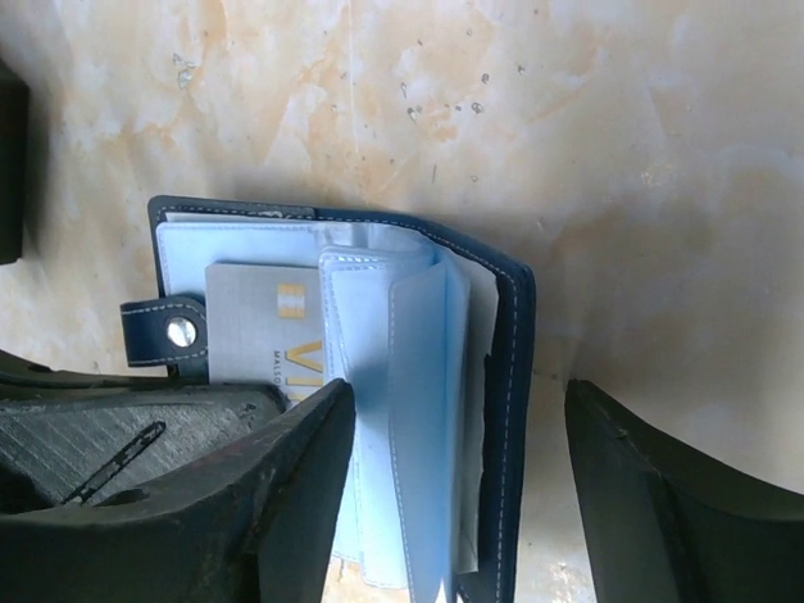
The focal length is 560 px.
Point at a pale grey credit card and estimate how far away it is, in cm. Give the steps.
Position in the image: (263, 298)
Endpoints: (262, 266), (266, 382)
Size in the image = sqrt((266 - 262)**2 + (382 - 266)**2) = 116 px
True size ~ 3.7 cm
Distance = focal length * true size / size in the image = 560 * 3.7 / 116 = 17.9 cm
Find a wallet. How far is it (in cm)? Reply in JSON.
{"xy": [422, 300], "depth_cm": 14.2}
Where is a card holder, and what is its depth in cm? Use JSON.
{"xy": [486, 586], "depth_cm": 15.4}
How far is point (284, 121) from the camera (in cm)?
18.1
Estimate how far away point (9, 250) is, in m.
0.28
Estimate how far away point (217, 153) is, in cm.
20.1
